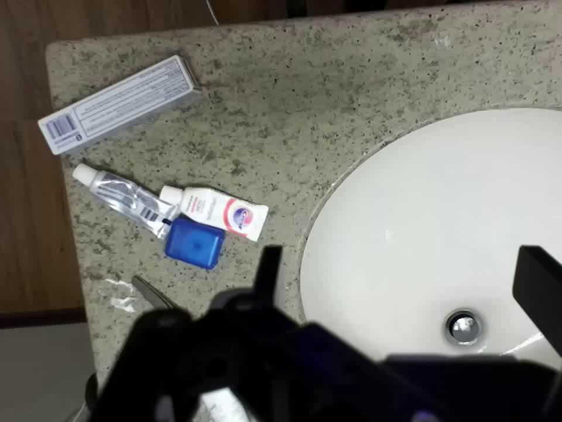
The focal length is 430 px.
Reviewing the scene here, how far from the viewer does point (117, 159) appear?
0.432 meters

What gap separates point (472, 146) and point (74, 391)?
1.049 meters

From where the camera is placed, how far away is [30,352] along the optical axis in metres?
1.199

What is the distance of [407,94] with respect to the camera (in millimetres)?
397

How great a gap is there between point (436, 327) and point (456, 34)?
289mm

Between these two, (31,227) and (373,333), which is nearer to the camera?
(373,333)

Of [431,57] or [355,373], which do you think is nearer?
[355,373]

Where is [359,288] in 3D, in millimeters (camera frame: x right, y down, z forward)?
(82, 81, 446)

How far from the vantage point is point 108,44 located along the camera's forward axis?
414 mm

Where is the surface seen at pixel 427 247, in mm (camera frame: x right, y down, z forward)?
(150, 38, 431)

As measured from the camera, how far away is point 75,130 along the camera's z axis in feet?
1.341

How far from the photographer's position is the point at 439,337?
0.440 metres

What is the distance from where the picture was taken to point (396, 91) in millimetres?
397

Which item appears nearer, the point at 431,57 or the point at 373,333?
the point at 431,57

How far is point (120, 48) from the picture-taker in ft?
1.356

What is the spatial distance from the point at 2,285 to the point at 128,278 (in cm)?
108.3

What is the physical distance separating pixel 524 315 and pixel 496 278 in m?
0.050

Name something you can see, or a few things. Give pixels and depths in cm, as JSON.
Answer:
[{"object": "tabletop", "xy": [290, 111], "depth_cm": 41.0}, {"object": "blue case", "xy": [195, 243], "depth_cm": 42.4}, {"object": "long carton", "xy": [119, 105], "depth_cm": 40.3}, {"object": "sink", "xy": [436, 223], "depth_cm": 42.6}]
